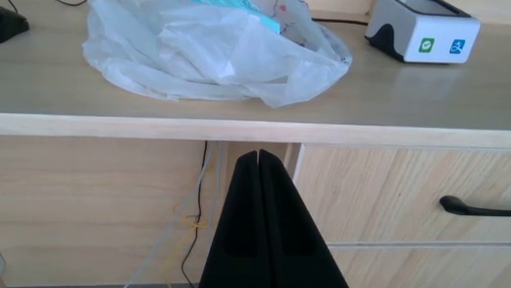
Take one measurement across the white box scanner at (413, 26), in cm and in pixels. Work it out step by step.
Physical size ≈ 13.9 cm
Edge pixels: (373, 12), (472, 48)
Apparent size = √((472 − 373)² + (48 − 12)²) = 105 px
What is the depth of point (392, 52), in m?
0.40
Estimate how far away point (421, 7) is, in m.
0.42
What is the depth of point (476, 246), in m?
0.37
